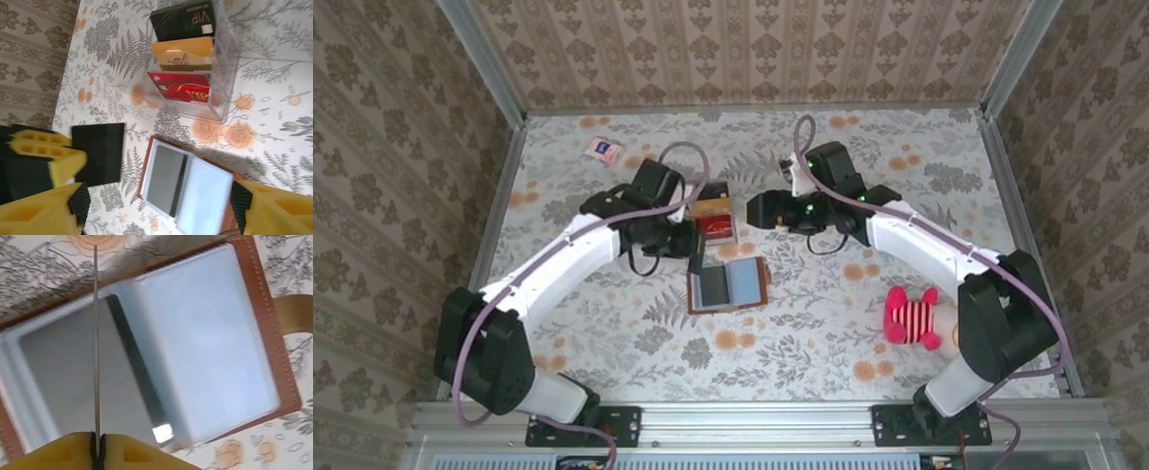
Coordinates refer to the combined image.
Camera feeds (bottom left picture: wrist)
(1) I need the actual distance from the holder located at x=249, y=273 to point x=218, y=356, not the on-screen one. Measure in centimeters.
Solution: 4.6 cm
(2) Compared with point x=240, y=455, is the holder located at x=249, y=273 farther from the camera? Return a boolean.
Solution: false
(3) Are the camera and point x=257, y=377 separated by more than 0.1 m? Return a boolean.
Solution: true
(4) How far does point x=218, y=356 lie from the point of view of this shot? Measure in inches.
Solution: 9.1 in
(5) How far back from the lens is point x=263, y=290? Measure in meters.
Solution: 0.229 m
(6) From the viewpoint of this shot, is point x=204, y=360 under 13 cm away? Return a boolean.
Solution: false
